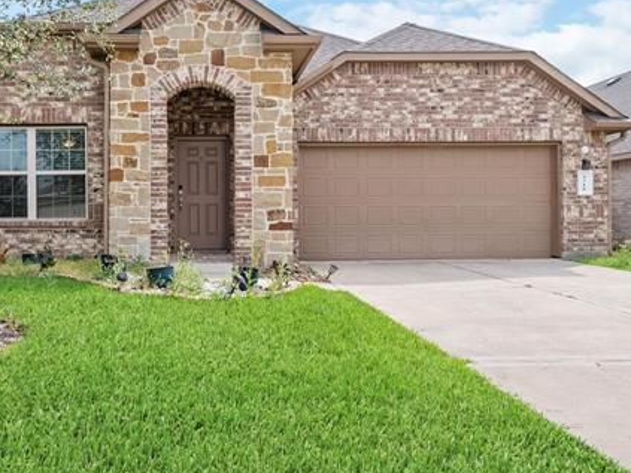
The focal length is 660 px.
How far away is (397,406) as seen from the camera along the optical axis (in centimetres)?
414

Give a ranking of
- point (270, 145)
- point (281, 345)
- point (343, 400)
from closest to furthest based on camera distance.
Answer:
point (343, 400) < point (281, 345) < point (270, 145)

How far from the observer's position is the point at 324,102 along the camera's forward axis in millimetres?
14276

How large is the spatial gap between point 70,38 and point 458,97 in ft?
28.2

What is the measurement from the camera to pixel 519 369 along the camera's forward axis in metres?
5.30

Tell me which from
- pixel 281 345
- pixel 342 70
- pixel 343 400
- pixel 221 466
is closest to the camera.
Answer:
pixel 221 466

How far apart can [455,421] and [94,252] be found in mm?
9345

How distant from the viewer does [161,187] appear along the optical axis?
34.1 feet

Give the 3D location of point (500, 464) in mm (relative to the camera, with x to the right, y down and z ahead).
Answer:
(879, 1114, 3343)

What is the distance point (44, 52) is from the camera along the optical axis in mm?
11375

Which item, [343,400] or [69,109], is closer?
[343,400]

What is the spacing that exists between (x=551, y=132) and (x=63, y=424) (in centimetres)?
1354

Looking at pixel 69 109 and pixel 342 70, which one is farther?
pixel 342 70

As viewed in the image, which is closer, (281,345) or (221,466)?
(221,466)

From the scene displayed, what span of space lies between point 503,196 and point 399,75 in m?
3.51

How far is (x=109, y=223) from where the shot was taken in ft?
34.0

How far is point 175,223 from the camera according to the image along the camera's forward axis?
1317cm

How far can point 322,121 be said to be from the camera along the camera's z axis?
14.2 m

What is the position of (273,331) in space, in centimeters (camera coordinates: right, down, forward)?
(-41, 89, 609)

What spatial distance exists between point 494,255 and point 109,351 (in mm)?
11289

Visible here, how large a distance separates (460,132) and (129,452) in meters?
12.5

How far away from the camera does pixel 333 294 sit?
27.6ft

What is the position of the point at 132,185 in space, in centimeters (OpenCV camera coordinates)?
(-300, -82, 1037)
